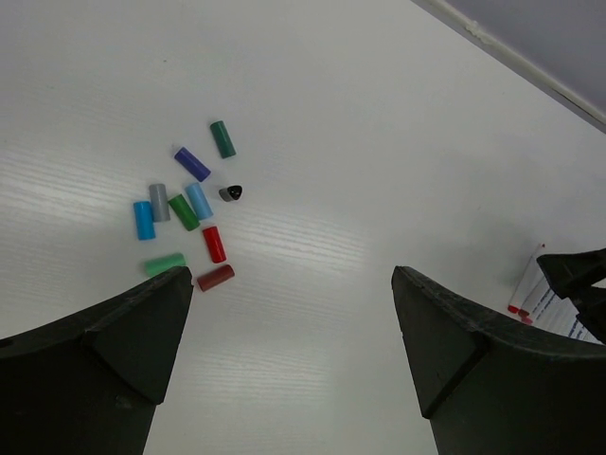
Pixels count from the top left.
Of pixel <259, 228> and pixel <483, 329>, the one farther from the camera is pixel <259, 228>.
Of pixel <551, 195> and pixel <93, 143>, the camera is farther from pixel <551, 195>.
When pixel <382, 36> and pixel <115, 41> are compared by distance to the camera, the closer is pixel <115, 41>.
